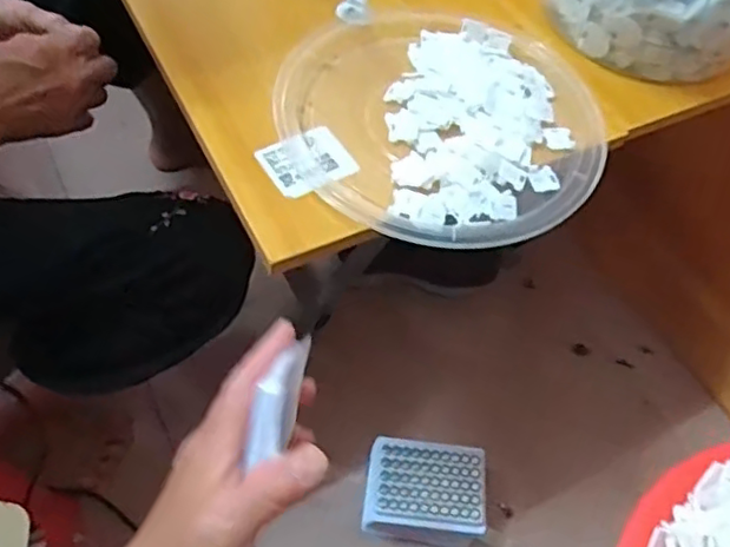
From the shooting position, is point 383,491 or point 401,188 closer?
point 401,188

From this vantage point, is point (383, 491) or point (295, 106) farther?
point (383, 491)

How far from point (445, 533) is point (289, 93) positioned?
538mm

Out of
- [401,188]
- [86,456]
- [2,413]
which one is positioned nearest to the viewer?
[401,188]

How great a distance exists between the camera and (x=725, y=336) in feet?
3.216

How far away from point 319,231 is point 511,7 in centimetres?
30.0

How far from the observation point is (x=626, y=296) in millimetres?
1030

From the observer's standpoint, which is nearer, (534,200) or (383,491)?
(534,200)

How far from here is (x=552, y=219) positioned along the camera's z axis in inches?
18.88

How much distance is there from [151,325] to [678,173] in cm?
72.1

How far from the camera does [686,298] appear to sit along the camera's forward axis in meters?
0.997

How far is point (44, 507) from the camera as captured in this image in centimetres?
76.0

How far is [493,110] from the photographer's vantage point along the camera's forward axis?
20.52 inches

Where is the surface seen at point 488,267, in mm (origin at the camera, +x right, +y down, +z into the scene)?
(182, -10, 1042)

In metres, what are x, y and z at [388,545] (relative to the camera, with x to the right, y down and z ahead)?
(0.029, 0.334, 0.873)

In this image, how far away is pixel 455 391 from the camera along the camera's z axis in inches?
41.94

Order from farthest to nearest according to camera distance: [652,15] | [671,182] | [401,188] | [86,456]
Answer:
[671,182] → [86,456] → [652,15] → [401,188]

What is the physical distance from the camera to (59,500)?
0.776 metres

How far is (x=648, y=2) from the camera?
1.722ft

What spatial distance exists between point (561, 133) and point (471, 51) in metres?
0.102

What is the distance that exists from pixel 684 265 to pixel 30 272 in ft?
2.721

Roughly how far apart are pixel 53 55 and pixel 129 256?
0.538 ft

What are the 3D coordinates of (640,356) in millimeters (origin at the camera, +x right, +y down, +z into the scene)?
(397, 119, 1020)
